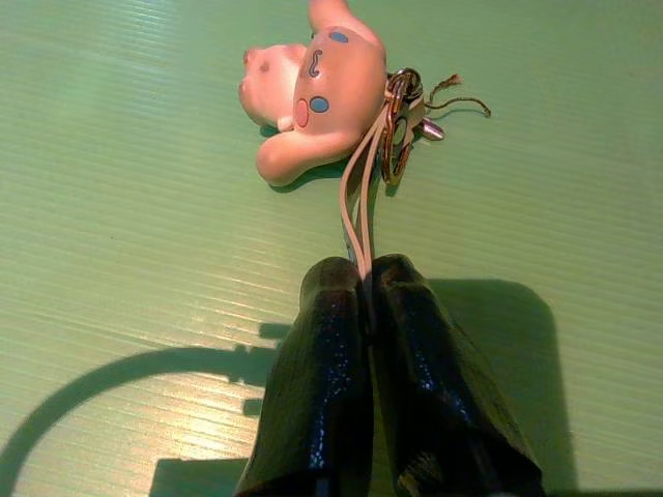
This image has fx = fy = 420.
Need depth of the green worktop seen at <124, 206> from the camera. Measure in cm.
12.7 cm
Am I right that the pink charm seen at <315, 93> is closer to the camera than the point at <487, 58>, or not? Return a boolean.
true
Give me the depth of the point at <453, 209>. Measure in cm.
12.5 cm
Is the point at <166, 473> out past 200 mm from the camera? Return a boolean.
false
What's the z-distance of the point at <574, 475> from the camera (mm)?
101 mm
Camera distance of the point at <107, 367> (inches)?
4.3 in
